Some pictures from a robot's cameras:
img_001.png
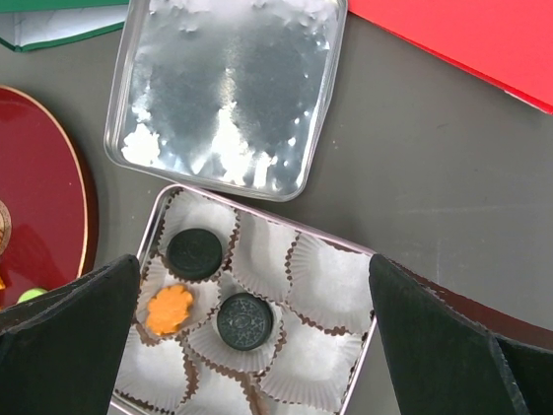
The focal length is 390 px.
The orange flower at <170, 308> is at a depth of 12.4 in.
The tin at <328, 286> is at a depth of 11.6 in.
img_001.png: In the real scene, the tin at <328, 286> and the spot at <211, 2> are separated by 10.1 in, point to point.
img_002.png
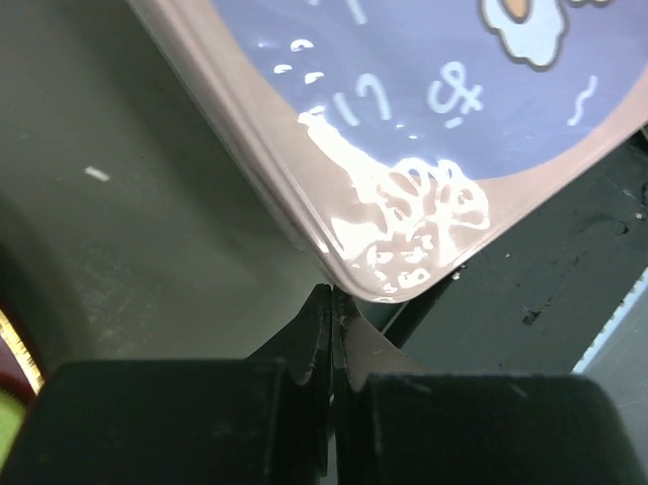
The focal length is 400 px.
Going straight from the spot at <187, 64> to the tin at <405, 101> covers 2.2 in.
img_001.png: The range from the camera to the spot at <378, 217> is 12.2 in.
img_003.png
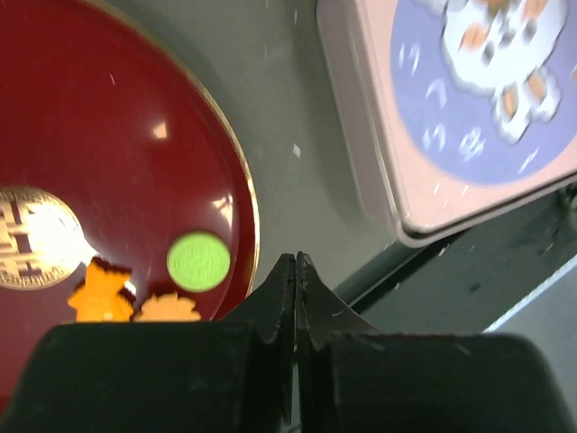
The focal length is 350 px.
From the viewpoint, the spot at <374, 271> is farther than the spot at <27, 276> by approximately 3.4 in.
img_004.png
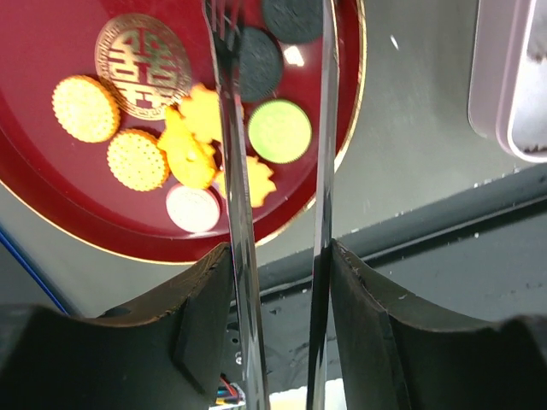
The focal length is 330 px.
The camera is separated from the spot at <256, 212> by 10.6 in.
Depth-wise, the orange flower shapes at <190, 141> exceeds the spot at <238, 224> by 3.8 in.
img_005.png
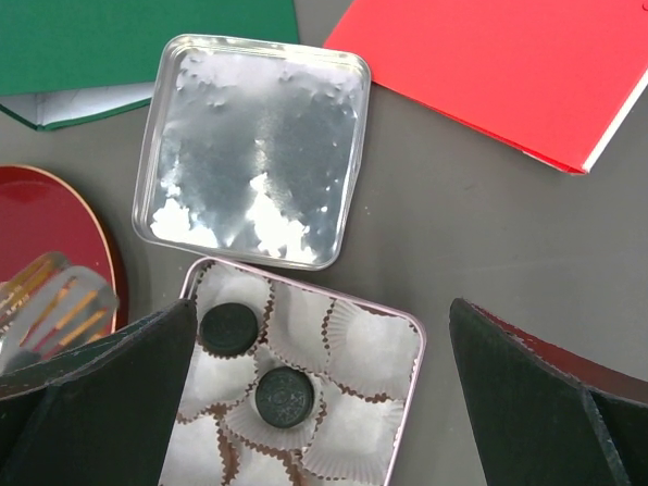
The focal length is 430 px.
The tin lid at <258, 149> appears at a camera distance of 14.4 in.
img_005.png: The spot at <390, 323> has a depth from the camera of 12.3 in.
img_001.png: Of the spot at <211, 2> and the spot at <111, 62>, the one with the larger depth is the spot at <111, 62>.
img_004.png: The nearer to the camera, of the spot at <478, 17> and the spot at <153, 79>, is the spot at <478, 17>.
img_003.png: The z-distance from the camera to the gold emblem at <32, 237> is 8.9 in.
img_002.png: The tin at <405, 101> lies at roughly 4.3 in from the camera.
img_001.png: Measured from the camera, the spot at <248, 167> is 12.8 in away.
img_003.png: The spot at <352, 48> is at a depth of 8.3 in.
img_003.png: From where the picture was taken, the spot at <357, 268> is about 12.1 in away.
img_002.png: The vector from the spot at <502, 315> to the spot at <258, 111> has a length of 7.3 in.
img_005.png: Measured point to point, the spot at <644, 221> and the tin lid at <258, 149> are 11.8 in apart.
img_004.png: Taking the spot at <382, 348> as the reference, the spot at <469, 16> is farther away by 5.2 in.
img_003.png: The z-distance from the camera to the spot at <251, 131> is 9.8 in.
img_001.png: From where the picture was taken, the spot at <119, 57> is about 13.2 in away.
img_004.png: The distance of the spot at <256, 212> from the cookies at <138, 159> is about 3.9 in.
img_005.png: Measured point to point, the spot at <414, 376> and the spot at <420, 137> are 7.5 in apart.
